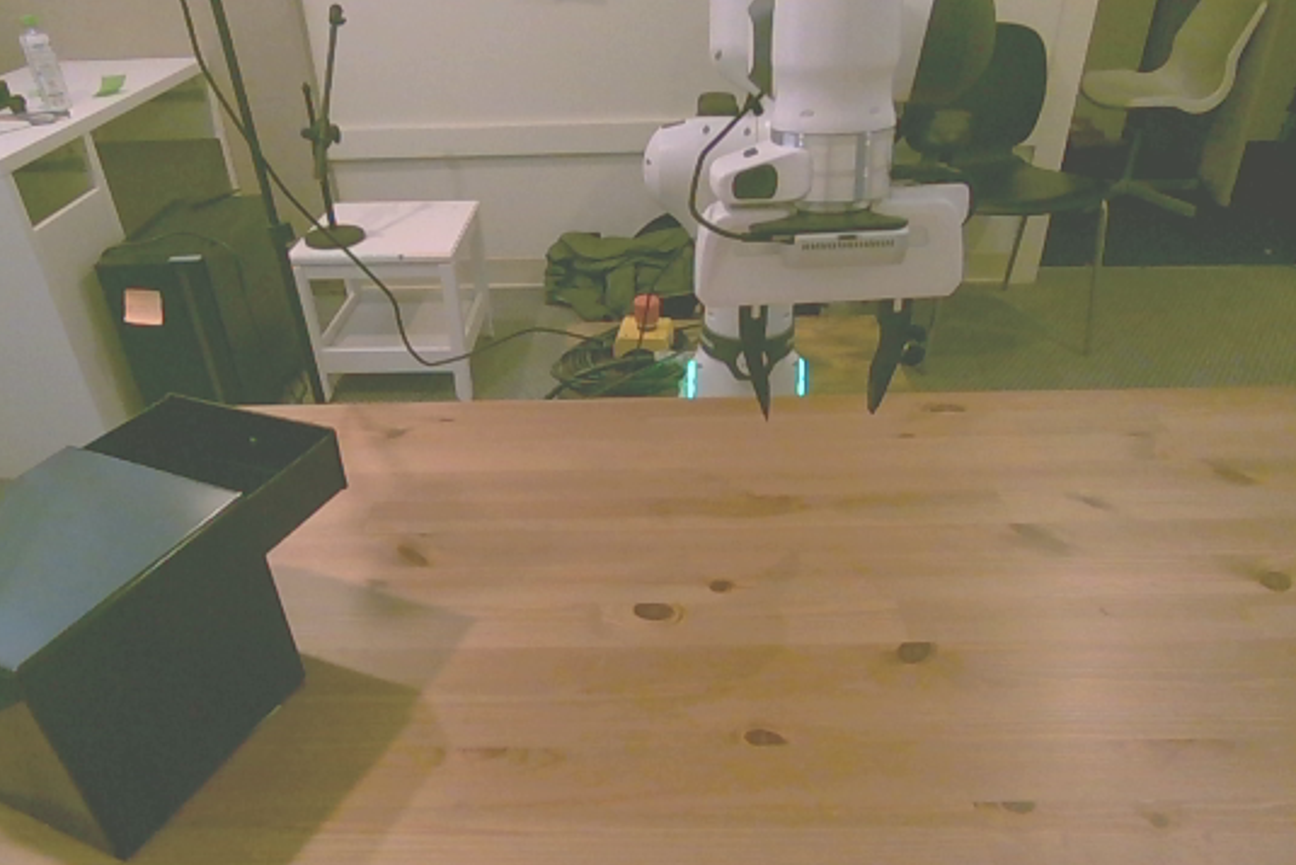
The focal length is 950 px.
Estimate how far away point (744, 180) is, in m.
0.66
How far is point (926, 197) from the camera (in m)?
0.68
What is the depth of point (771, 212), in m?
0.67
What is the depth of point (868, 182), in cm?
64.9
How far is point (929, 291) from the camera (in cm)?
70.7
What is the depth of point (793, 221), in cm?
68.1
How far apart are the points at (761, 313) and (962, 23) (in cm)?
24.4
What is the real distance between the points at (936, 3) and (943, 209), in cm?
14.5
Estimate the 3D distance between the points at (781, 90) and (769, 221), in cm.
8.7
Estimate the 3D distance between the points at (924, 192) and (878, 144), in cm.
6.7
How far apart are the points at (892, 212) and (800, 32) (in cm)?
14.2
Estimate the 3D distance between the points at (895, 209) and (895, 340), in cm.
10.2
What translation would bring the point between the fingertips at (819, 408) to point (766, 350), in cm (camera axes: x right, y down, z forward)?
-4.9, -4.3, -3.4
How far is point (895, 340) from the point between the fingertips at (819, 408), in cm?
8.0
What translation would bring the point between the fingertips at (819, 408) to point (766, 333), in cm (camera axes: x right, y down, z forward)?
-5.0, -5.5, -4.0
